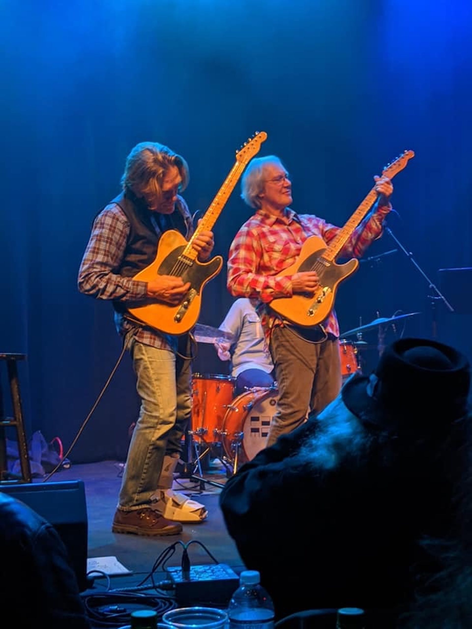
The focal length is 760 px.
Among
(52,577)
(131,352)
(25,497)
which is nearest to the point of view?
(52,577)

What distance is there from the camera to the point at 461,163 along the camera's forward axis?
5.92 meters

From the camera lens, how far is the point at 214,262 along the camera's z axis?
354 cm

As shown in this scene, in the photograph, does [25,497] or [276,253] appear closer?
[25,497]

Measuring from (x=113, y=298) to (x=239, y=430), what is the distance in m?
1.81

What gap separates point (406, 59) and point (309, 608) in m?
5.27

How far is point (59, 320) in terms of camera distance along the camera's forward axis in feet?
17.6

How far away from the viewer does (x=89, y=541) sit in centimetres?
319

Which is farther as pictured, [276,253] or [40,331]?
[40,331]

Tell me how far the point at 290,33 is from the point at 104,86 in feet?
4.73

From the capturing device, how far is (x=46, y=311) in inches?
210

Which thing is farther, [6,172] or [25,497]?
[6,172]

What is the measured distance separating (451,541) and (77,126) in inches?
187

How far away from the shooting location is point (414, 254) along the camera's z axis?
589cm

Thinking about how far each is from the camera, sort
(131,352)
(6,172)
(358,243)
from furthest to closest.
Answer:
(6,172) → (358,243) → (131,352)

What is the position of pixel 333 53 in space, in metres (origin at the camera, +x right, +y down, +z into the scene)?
(0.73, -1.96, 5.70)

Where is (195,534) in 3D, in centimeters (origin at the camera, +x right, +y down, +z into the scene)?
(-18, 96, 332)

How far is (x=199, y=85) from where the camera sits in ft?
18.3

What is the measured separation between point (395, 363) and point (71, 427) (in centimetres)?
446

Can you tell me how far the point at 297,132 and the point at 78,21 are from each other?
1.76m

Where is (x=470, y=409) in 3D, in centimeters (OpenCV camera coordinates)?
(37, 15, 120)

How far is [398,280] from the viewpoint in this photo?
5.89 metres

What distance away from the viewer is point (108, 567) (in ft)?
8.92
